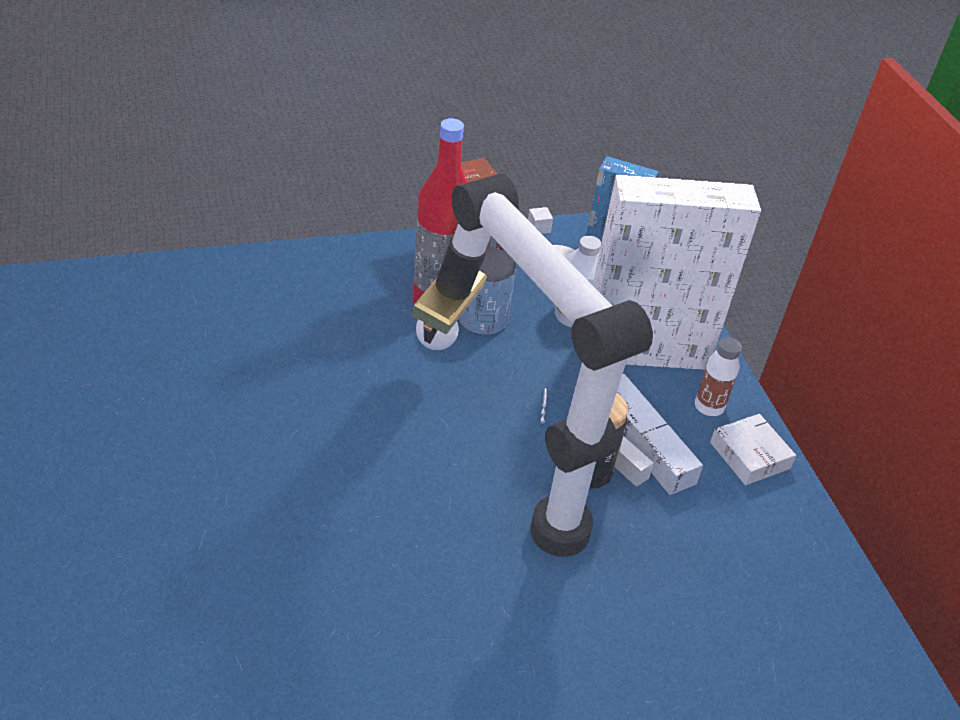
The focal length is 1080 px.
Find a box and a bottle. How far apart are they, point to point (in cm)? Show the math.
Box: at (752, 449), depth ≈ 141.9 cm
Bottle: at (719, 377), depth ≈ 144.6 cm
Gap in the image plane ≈ 10.1 cm
Depth gap = 144.6 - 141.9 = 2.7 cm
Straight-line distance = √(gap in the image plane² + depth gap²) = √(10.1² + 2.7²) = 10.5 cm
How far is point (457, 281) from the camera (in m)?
1.35
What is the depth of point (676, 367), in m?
1.56
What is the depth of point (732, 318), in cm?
302.3
